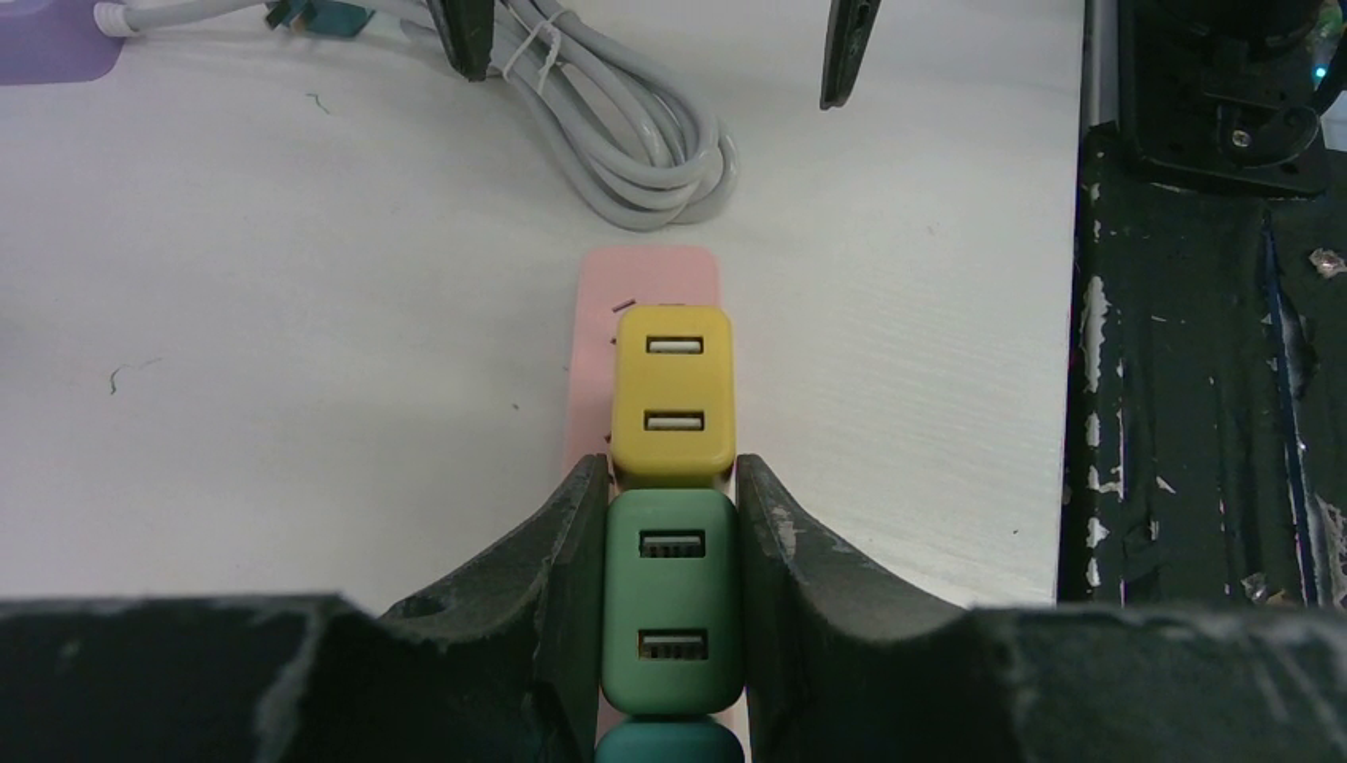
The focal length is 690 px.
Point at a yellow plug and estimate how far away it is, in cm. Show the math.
Location: (675, 345)
Opposite edges: (615, 397), (733, 397)
Span in pixels = 733 - 615 = 118 px
True span ≈ 2.4 cm
Depth = focal length · true span / span in pixels = 690 · 2.4 / 118 = 14.0 cm
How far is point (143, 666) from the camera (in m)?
0.033
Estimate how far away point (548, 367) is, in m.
0.230
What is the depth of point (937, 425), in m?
0.220
